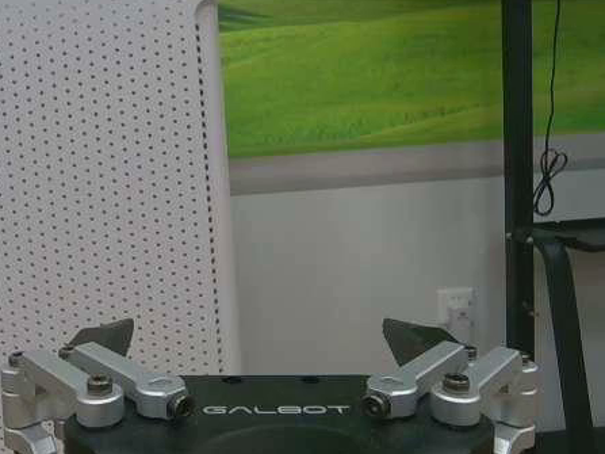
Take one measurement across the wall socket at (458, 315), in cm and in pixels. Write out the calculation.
Real span ≈ 7.8 cm
Edge pixels: (439, 315), (474, 315)
Apparent span = 474 − 439 = 35 px
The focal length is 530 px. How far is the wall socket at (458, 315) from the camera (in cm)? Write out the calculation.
Depth = focal length × real span / apparent span = 530 × 7.8 / 35 = 118.1 cm
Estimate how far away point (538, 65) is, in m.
1.205
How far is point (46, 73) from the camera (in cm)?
68.8
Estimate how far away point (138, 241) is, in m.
0.710
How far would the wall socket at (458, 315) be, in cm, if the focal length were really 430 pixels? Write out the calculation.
Depth = focal length × real span / apparent span = 430 × 7.8 / 35 = 95.8 cm
